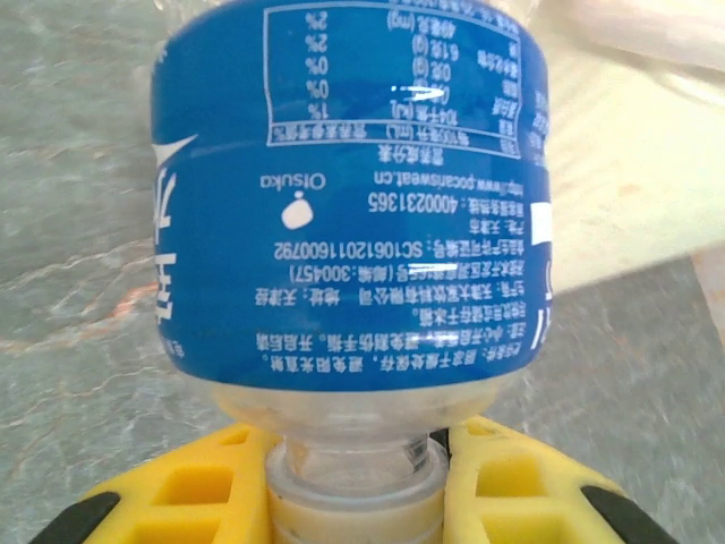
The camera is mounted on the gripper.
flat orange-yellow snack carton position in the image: flat orange-yellow snack carton not visible
farther from lens, the surface at x=60, y=51 or the surface at x=169, y=235: the surface at x=60, y=51
pixel of the held bottle: x=351, y=193
camera-to-surface at x=148, y=226 distance: 266mm
